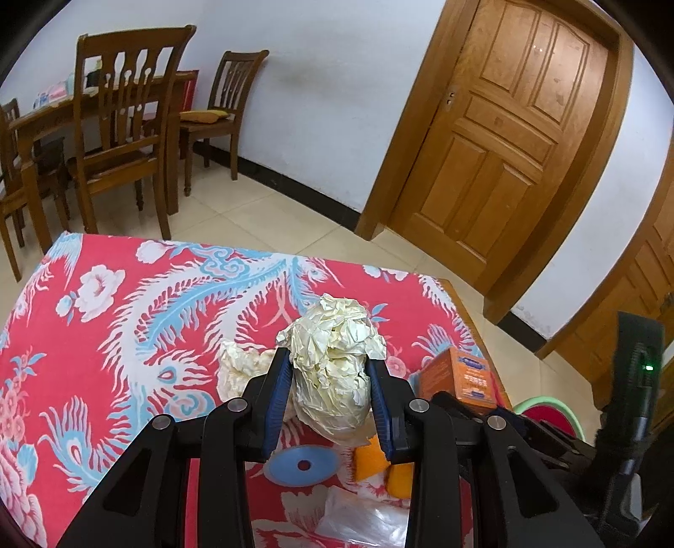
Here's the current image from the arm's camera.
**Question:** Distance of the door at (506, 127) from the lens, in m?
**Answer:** 0.931 m

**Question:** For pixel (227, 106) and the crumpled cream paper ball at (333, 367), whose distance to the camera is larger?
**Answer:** pixel (227, 106)

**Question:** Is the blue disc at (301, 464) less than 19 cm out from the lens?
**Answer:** yes

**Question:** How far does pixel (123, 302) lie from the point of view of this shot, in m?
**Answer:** 0.184 m

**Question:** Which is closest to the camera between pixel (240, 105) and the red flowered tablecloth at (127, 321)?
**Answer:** the red flowered tablecloth at (127, 321)

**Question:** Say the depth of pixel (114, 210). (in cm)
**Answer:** 105.1 cm

